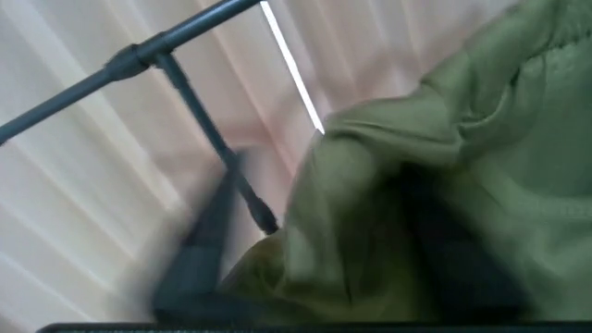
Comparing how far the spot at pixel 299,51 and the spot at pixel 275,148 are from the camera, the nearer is the spot at pixel 299,51.
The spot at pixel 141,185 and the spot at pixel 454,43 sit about 82.2cm from each other.
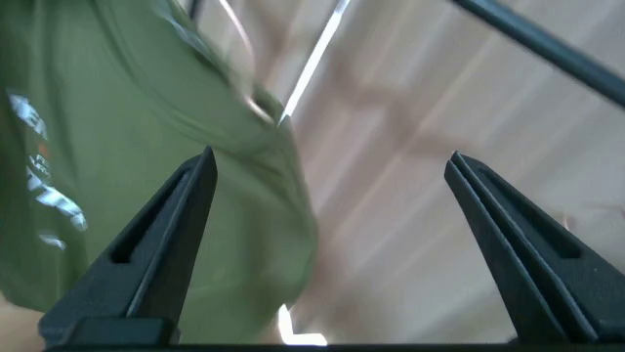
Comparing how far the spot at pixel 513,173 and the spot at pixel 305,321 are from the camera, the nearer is the spot at pixel 513,173.
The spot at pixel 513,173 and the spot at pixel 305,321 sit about 86.9cm from each other.
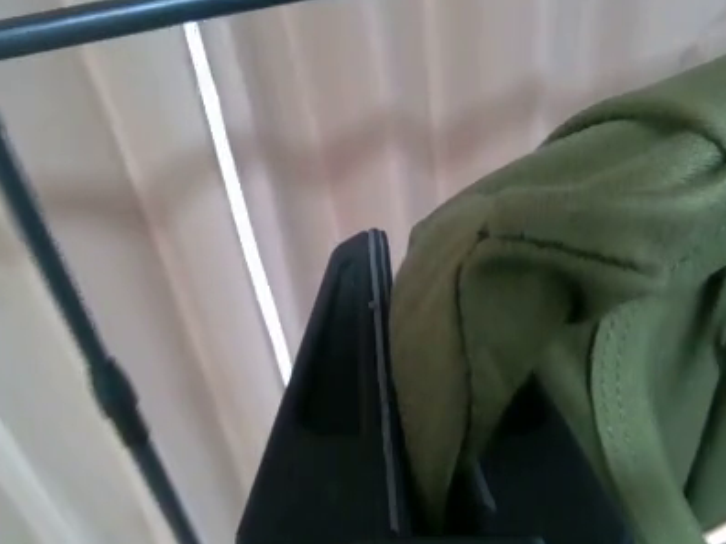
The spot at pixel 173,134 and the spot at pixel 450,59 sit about 32.9cm from each other.
